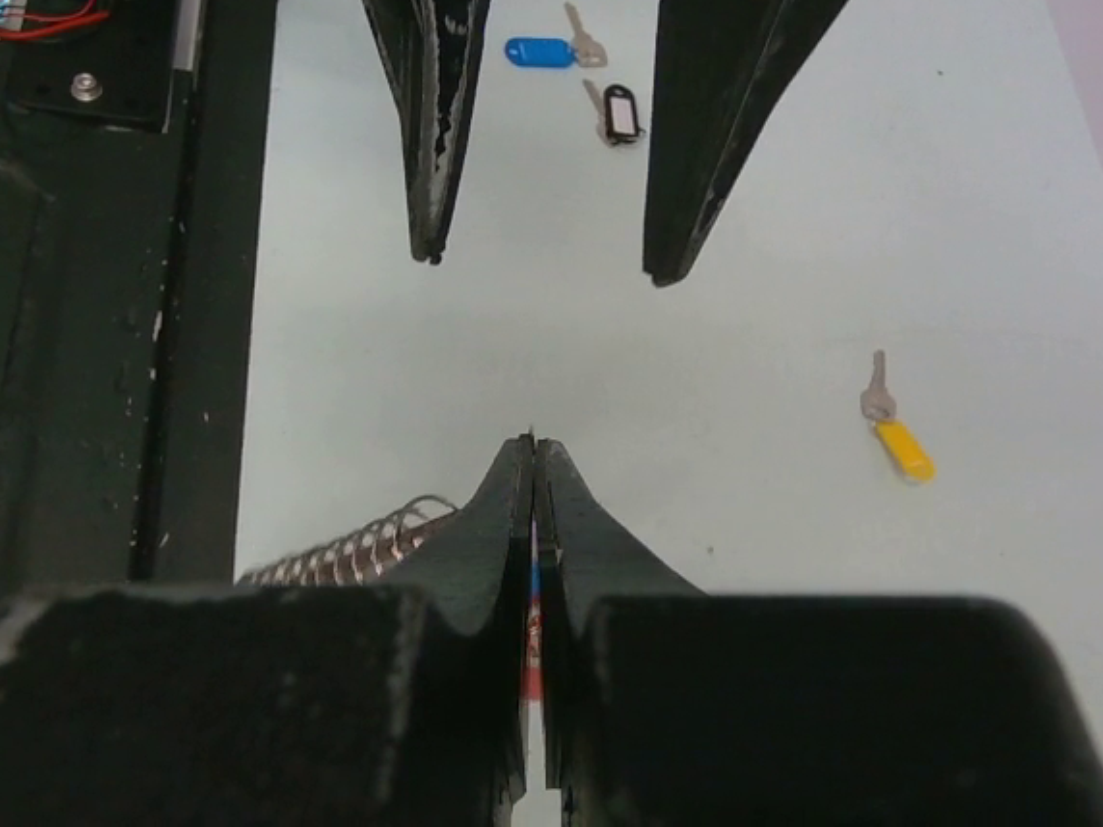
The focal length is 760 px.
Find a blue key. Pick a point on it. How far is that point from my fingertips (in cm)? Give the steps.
Where the fingertips would meet: pixel (534, 453), depth ≈ 14.9 cm
Blue key: pixel (525, 51), depth ≈ 48.5 cm
Forward = object depth − fingertip depth = 48.5 − 14.9 = 33.6 cm
Right of the fingertips ≈ -0.9 cm
Down from the fingertips ≈ -22.2 cm
Distance = √(forward² + right² + down²) = √(33.6² + (-0.9)² + (-22.2)²) = 40.3 cm
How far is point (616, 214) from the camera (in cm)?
47.3
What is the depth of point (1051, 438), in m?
0.532
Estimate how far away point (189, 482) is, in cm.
34.9
